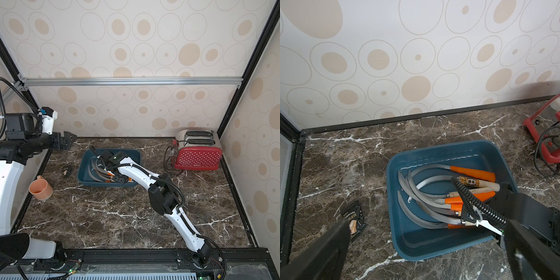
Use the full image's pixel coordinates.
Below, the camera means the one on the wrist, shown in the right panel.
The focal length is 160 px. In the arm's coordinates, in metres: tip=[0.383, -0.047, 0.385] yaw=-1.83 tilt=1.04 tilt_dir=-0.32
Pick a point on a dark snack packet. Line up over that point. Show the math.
Dark snack packet: pixel (353, 218)
Spot straight below the gripper: (413, 241)
Gap right in the picture ≈ -0.157 m
Gap up in the picture ≈ 0.048 m
Picture right, in the arm's axes = (cos(yaw), sin(yaw)) = (cos(-1.83), sin(-1.83)) = (-0.256, -0.967)
Picture up, in the arm's axes = (-sin(yaw), cos(yaw)) = (0.967, -0.256)
Move = gap right × picture right + gap up × picture up = -0.157 × (-0.256, -0.967) + 0.048 × (0.967, -0.256) = (0.087, 0.140) m
Target = tip + move = (0.383, -0.047) + (0.087, 0.140) = (0.470, 0.093) m
Length of the move = √(0.087² + 0.140²) = 0.165 m
Already lined up (within 0.02 m)? 0.165 ≥ 0.02, so no
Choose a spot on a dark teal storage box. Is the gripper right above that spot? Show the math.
Dark teal storage box: pixel (423, 237)
Spot straight below the gripper: (413, 241)
Gap right in the picture ≈ 0.026 m
Gap up in the picture ≈ 0.010 m
Picture right, in the arm's axes = (cos(yaw), sin(yaw)) = (cos(-1.83), sin(-1.83)) = (-0.256, -0.967)
Picture up, in the arm's axes = (-sin(yaw), cos(yaw)) = (0.967, -0.256)
Move = gap right × picture right + gap up × picture up = 0.026 × (-0.256, -0.967) + 0.010 × (0.967, -0.256) = (0.003, -0.028) m
Target = tip + move = (0.383, -0.047) + (0.003, -0.028) = (0.386, -0.075) m
Length of the move = √(0.003² + (-0.028)²) = 0.028 m
Lined up (within 0.02 m)? 0.028 ≥ 0.02, so no
